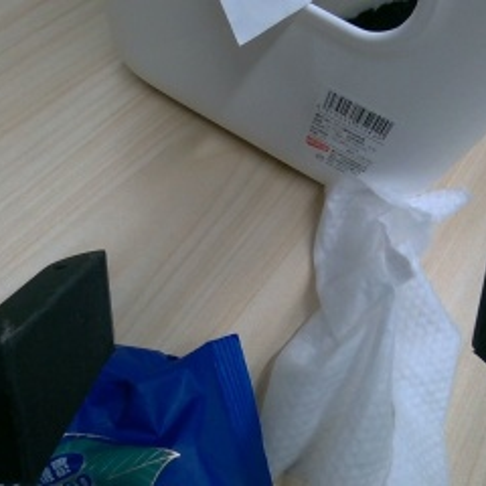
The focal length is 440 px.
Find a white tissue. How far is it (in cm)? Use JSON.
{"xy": [363, 367], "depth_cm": 15.6}
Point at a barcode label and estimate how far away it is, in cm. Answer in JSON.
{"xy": [339, 106], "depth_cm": 15.7}
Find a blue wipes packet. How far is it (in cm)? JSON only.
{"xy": [165, 430], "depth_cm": 10.3}
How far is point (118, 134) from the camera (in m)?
0.20
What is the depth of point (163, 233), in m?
0.18
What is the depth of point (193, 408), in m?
0.11
